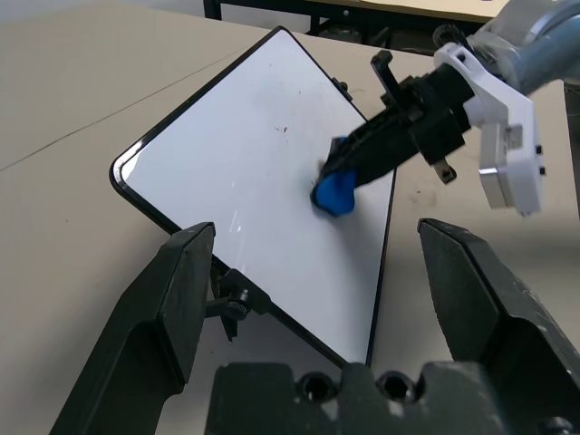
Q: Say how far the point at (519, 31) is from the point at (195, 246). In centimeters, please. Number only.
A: 26.8
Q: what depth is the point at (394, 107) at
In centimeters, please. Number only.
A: 28.1
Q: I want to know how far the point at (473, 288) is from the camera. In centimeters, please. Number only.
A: 8.6
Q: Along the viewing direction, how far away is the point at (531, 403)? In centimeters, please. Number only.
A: 7.0
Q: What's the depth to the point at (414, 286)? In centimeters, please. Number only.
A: 30.1
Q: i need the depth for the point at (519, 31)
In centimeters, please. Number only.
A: 24.3
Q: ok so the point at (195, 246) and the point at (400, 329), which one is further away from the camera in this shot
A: point at (400, 329)
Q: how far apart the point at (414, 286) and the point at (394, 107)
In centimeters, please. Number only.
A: 14.8
